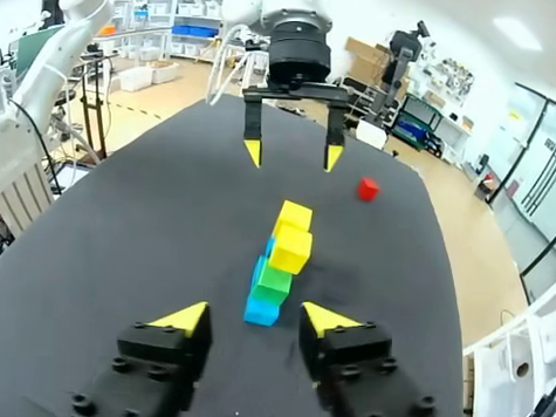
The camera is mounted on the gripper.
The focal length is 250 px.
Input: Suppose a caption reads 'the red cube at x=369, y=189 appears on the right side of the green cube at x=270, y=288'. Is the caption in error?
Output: no
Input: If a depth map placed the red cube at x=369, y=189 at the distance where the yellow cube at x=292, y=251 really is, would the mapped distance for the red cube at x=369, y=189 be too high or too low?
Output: too low
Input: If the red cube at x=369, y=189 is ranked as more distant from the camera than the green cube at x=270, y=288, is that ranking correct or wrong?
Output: correct
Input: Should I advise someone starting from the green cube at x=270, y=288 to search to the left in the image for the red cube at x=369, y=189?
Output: no
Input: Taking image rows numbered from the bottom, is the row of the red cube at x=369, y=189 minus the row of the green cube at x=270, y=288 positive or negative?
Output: positive
